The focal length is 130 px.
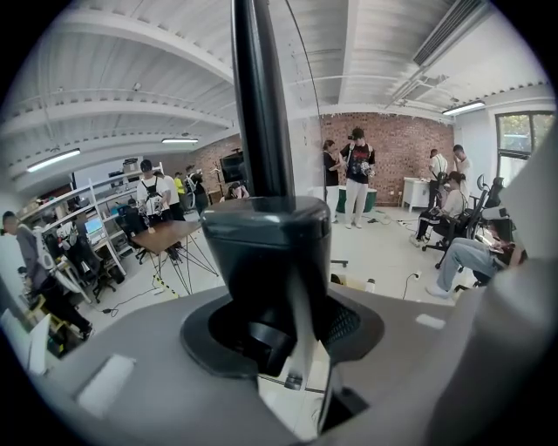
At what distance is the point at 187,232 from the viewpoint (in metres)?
1.12

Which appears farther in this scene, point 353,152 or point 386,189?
point 386,189

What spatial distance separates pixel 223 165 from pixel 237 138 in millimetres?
1061

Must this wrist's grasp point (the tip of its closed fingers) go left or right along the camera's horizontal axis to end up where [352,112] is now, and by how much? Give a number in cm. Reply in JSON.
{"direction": "right", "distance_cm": 164.0}

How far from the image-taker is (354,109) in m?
2.24

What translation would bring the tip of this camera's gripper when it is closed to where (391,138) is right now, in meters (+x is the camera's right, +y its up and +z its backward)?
(2.573, 1.978, -2.113)

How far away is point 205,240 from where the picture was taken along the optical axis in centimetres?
235.2

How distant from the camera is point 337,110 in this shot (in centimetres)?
237.2

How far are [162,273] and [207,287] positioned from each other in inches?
37.81

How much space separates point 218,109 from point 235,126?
2.962 ft

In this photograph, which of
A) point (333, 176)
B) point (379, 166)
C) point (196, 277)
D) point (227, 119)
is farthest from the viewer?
point (227, 119)

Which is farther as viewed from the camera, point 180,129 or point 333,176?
point 180,129

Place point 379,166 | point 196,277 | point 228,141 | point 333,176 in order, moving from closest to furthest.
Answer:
point 196,277, point 333,176, point 379,166, point 228,141

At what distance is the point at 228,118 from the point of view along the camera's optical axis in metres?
2.97

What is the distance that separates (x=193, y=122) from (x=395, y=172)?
198.17 inches

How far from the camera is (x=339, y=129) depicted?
2564 mm

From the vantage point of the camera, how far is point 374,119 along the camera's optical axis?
2.19m

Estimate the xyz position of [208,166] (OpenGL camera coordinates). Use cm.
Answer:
(-247.9, 188.6, -402.8)

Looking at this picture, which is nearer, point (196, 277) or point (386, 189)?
point (196, 277)

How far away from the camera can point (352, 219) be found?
7.909ft

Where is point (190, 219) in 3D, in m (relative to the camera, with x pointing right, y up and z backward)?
(-2.851, 0.073, -3.695)

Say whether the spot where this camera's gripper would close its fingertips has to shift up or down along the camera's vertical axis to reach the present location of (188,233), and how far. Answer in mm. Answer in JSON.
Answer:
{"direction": "down", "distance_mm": 68}

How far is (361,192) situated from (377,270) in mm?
1284

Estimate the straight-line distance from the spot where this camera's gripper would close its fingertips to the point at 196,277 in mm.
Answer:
1877

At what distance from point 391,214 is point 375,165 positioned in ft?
4.04

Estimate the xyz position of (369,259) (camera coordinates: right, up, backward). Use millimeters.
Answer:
(1096, -470, -1428)

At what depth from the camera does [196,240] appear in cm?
239.6
